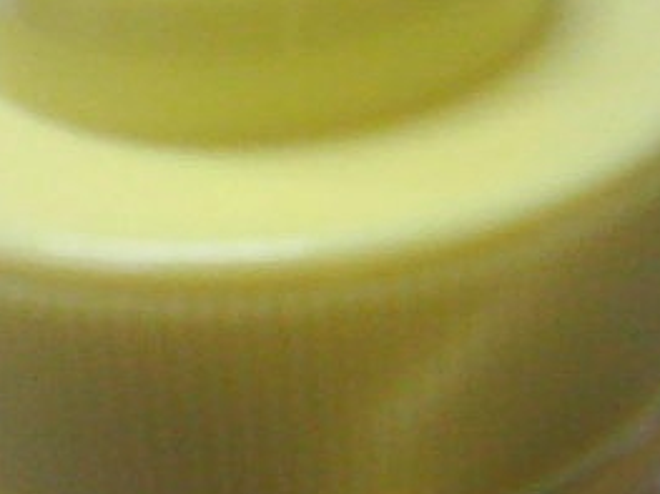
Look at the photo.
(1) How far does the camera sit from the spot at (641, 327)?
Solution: It's roughly 7.0 centimeters from the lens.
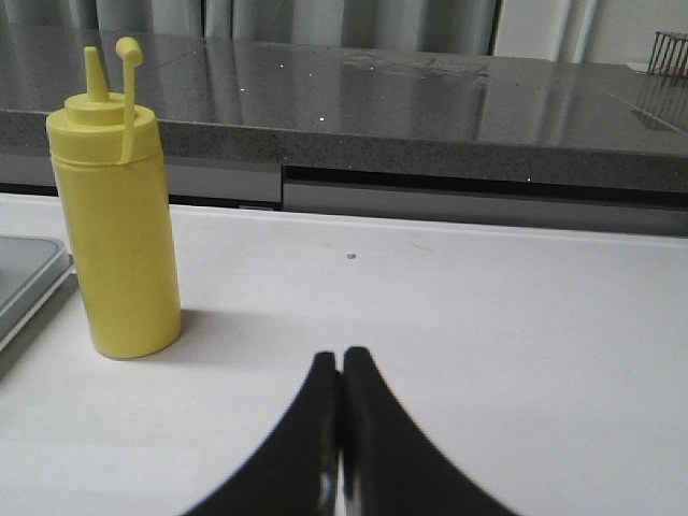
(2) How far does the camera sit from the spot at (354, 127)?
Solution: It's roughly 57.1 centimeters from the lens.
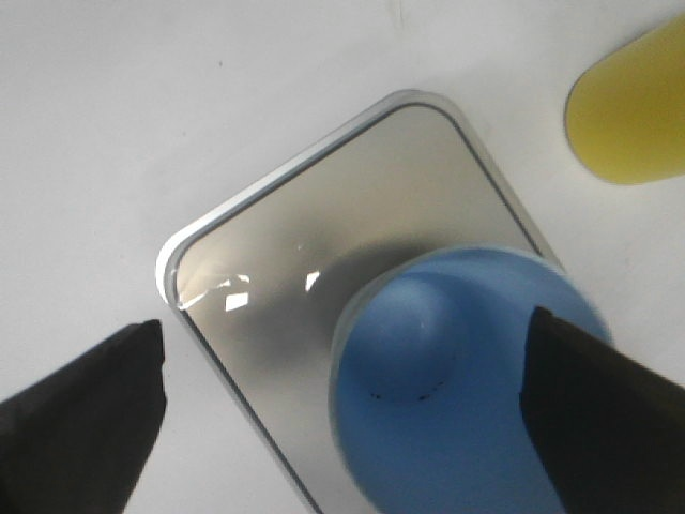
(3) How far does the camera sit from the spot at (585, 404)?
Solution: It's roughly 8.3 centimeters from the lens.
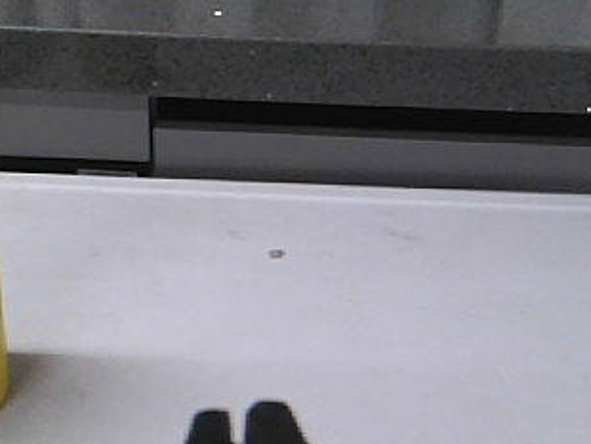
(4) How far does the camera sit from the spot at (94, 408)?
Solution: It's roughly 39.2 centimeters from the lens.
